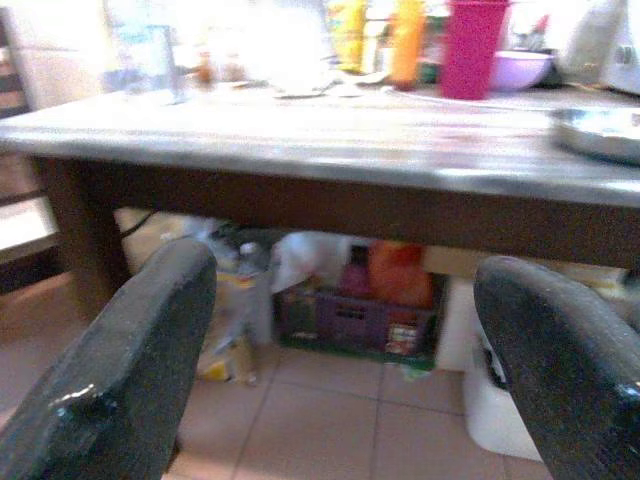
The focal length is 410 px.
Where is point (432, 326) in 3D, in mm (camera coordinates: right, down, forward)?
(295, 241, 1087)

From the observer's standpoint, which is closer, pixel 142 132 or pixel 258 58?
pixel 142 132

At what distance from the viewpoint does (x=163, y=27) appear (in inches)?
21.71

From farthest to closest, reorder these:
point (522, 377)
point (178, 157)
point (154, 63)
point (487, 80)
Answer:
point (487, 80) > point (154, 63) > point (178, 157) > point (522, 377)

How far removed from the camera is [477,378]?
0.865 meters

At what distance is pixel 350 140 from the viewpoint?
0.447m

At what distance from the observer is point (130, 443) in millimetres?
60

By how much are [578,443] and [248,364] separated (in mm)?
1058

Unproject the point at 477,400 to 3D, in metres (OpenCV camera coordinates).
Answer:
(0.330, 0.349, 0.857)

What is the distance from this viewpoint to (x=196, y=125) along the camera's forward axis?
0.494 m

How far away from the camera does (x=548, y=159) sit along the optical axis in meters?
0.403

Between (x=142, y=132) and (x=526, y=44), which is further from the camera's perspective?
(x=526, y=44)

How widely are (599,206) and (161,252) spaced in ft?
1.288

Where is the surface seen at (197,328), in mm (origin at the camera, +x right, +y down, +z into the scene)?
(-27, 20, 87)

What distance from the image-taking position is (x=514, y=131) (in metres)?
0.500

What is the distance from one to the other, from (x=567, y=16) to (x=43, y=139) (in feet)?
3.139

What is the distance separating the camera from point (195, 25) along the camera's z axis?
3.257 feet

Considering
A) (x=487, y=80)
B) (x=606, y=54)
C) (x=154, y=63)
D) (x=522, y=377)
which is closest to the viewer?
(x=522, y=377)

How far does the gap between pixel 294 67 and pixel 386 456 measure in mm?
836

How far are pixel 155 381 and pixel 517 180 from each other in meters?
0.359

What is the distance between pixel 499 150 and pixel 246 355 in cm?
83.0

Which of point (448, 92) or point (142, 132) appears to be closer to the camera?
point (142, 132)

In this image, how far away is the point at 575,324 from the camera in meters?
0.067
